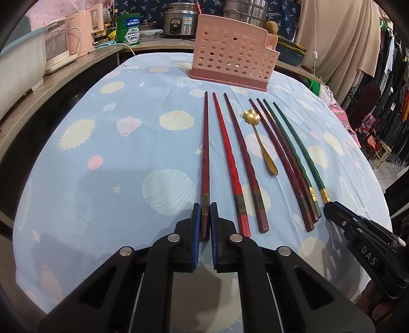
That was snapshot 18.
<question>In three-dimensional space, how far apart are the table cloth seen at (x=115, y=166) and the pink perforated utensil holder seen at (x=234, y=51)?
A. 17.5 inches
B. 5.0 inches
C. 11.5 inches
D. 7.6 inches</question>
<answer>C</answer>
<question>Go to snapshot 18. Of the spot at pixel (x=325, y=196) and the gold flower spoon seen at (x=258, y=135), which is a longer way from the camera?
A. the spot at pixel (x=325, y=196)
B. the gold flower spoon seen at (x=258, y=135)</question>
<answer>B</answer>
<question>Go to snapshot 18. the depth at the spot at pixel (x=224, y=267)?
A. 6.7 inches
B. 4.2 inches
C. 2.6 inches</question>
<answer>C</answer>
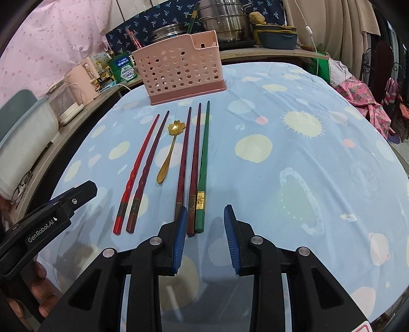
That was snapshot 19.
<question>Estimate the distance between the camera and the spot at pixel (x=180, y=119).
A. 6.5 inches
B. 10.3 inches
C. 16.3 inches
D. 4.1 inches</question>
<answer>B</answer>
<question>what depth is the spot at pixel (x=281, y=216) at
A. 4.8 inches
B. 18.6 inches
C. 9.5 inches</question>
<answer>A</answer>
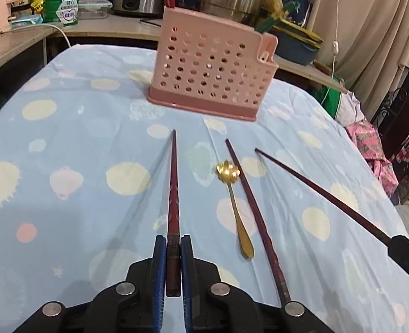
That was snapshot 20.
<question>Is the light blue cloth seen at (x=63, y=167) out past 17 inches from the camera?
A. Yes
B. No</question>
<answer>B</answer>
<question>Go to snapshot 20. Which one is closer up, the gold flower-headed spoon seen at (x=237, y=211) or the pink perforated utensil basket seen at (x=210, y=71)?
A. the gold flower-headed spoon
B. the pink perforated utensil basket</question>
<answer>A</answer>
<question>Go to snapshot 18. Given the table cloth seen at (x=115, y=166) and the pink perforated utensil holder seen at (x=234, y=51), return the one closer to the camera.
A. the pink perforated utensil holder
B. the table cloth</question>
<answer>B</answer>
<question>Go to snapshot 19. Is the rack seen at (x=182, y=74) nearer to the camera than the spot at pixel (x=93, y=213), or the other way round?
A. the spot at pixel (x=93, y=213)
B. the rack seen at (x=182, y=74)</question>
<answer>A</answer>
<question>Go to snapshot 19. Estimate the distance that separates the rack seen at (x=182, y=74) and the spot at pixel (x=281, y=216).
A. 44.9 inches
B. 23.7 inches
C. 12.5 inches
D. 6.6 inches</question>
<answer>C</answer>
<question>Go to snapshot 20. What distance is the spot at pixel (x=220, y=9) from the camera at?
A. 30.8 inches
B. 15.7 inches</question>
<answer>A</answer>
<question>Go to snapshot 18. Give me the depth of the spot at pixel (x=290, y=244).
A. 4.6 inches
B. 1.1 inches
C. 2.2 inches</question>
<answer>A</answer>
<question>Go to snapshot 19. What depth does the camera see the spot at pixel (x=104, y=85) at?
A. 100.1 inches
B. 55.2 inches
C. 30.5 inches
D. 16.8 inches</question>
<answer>C</answer>
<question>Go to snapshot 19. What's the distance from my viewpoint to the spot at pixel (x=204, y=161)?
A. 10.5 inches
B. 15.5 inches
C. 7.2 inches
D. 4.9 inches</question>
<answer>C</answer>
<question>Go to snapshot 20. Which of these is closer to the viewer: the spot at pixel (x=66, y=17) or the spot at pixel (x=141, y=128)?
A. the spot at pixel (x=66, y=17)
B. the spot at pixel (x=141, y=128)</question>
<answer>B</answer>
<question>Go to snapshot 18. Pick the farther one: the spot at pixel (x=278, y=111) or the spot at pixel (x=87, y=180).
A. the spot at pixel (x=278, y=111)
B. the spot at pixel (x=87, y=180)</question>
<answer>A</answer>
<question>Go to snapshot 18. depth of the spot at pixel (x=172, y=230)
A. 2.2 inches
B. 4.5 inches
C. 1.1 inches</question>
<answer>B</answer>
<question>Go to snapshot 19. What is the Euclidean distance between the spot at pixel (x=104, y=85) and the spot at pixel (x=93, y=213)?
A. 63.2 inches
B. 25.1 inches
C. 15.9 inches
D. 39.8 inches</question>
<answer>D</answer>
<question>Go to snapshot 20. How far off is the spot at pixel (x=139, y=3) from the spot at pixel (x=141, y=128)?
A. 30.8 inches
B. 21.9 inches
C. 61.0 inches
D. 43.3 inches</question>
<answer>A</answer>
